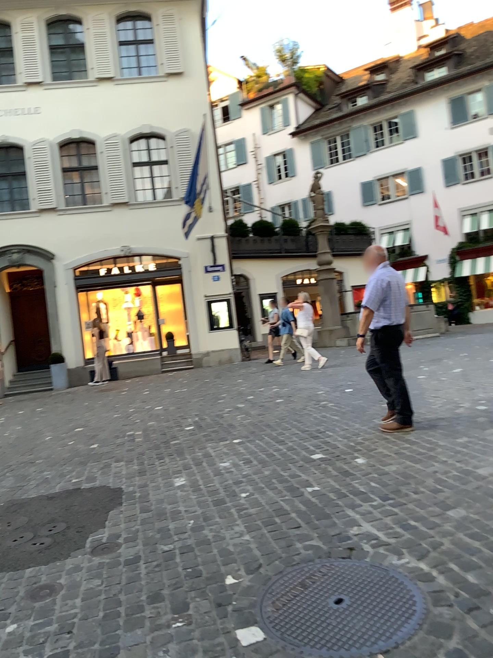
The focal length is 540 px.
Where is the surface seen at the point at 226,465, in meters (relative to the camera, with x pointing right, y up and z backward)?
(-0.16, -1.16, -4.40)

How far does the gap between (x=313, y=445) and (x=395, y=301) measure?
4.67ft

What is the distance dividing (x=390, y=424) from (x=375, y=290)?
1.17 meters

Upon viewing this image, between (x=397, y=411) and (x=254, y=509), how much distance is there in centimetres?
184

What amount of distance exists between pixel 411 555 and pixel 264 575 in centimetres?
72

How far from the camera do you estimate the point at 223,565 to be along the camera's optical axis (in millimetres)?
2734

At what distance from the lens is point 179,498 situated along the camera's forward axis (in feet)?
12.3

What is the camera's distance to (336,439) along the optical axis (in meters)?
4.75

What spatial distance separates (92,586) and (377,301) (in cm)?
310

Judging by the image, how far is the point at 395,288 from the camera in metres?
4.67

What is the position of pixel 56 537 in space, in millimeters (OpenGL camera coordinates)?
(-1164, -1326, -3357)

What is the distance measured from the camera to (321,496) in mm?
3506

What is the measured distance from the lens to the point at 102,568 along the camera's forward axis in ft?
9.43

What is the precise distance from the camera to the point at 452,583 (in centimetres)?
237

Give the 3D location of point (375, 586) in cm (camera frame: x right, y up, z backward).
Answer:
(58, -118, -243)

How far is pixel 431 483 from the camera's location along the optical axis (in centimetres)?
348

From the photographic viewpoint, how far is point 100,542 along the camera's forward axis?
3191 millimetres
